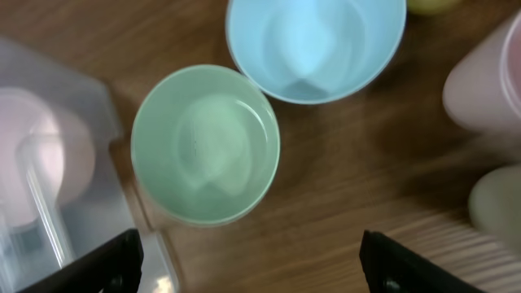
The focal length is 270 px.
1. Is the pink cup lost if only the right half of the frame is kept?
no
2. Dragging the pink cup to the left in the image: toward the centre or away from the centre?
toward the centre
